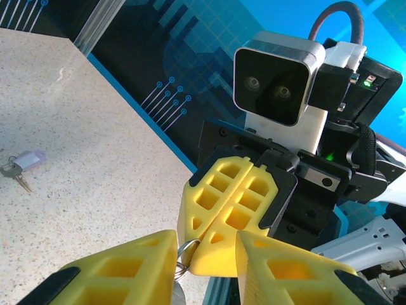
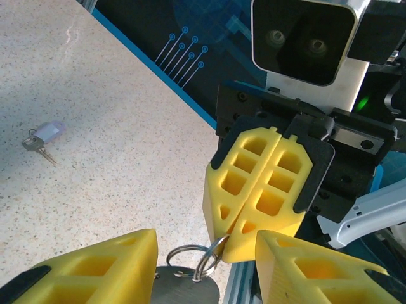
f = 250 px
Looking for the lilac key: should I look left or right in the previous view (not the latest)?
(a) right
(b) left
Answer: b
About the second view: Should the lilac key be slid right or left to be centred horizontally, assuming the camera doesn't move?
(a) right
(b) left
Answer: a
